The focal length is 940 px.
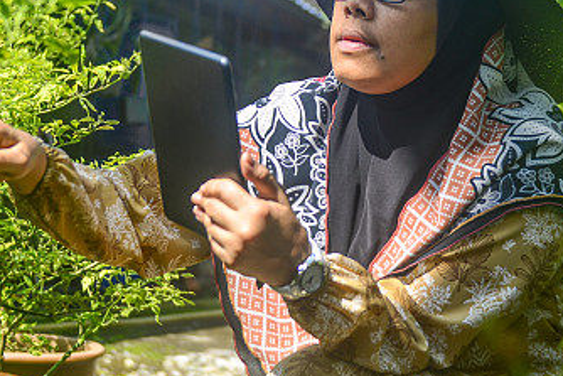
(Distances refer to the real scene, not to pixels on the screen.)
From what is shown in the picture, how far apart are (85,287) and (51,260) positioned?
18 cm

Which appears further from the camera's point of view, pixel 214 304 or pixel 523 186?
pixel 214 304

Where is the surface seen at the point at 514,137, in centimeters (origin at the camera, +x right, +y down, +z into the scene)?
(50, -11, 201)

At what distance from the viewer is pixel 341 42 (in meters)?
2.09

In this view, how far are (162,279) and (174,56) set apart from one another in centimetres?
136

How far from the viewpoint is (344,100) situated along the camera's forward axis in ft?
7.56

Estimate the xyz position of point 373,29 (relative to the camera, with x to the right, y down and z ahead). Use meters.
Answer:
(0.20, -0.35, 2.06)

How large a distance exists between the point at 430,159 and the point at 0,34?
982 millimetres

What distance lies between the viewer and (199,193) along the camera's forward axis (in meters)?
1.60

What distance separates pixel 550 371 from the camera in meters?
2.00

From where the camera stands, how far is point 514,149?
6.50 ft

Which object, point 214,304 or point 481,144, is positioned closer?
point 481,144

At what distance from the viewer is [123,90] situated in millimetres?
9310

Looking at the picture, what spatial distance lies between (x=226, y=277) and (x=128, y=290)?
617 mm

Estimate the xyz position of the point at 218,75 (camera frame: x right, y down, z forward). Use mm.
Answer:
(-116, -207, 1707)

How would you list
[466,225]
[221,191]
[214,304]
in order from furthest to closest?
[214,304] > [466,225] > [221,191]

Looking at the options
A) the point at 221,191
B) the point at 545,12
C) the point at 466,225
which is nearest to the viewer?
the point at 221,191

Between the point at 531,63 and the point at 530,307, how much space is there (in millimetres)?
687

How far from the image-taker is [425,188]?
2056mm

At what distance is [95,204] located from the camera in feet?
6.70

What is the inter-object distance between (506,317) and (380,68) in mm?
601

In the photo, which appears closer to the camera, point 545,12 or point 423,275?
point 423,275

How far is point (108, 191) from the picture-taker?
2.10 meters
